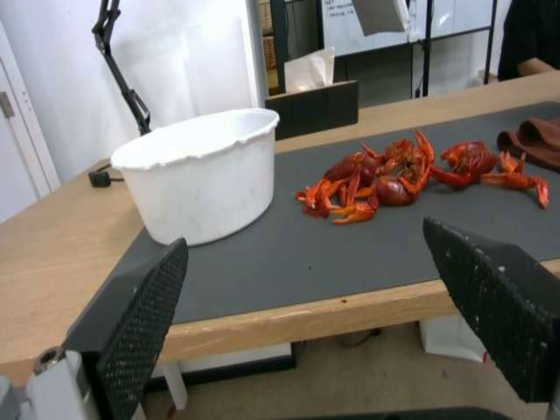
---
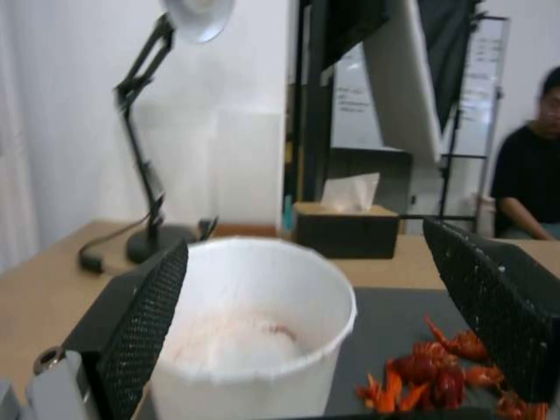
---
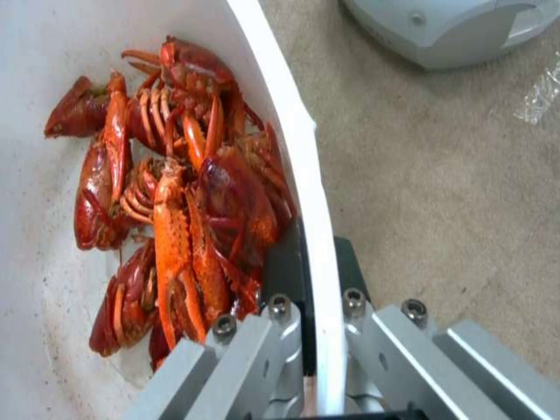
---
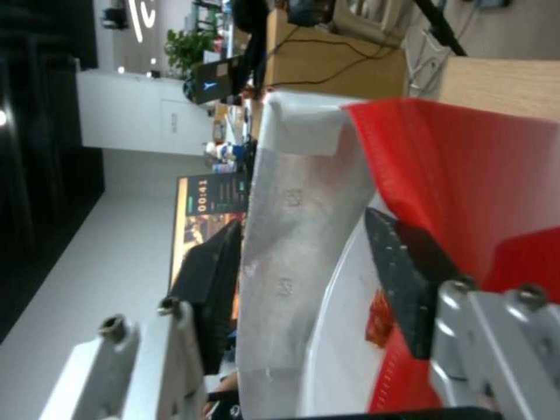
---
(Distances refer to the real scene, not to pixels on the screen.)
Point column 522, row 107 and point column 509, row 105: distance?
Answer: They're about 1.6 cm apart.
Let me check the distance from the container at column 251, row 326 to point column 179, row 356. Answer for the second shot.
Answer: Looks like 10.2 cm.
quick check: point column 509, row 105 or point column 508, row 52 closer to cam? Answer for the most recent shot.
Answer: It looks like point column 509, row 105 is nearer.
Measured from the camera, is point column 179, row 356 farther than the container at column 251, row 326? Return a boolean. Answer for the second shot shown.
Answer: False
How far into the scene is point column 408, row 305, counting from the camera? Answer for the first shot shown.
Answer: 24.2 cm or so.
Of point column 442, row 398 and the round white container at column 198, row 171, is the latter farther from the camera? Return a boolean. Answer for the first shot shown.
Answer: False
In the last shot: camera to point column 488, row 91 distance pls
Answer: Roughly 40.0 cm.
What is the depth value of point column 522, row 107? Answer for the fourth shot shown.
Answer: Somewhere near 35.9 cm.
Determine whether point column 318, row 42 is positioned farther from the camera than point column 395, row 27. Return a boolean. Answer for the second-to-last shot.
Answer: True
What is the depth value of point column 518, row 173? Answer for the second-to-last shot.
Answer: It's roughly 60.5 cm from the lens.
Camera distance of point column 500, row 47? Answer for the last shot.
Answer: It's roughly 107.5 cm from the lens.
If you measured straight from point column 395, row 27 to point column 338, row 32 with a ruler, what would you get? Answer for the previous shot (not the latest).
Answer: About 20.0 cm apart.
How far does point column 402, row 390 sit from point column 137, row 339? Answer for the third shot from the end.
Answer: I'd say 34.2 cm.
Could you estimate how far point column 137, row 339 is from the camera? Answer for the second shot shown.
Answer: 7.5 cm.
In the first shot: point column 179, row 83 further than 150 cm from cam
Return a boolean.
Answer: False
